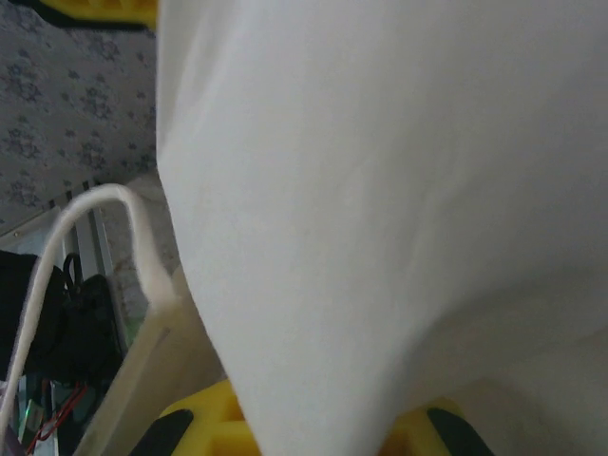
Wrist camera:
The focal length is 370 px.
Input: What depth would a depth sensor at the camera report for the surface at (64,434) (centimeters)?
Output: The estimated depth of the surface at (64,434) from the camera is 34.6 centimetres.
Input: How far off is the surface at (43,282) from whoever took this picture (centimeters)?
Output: The surface at (43,282) is at a depth of 31.6 centimetres.
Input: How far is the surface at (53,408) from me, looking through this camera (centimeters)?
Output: The surface at (53,408) lies at roughly 36.4 centimetres from the camera.
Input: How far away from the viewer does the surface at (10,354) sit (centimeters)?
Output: In this image, the depth of the surface at (10,354) is roughly 28.7 centimetres.
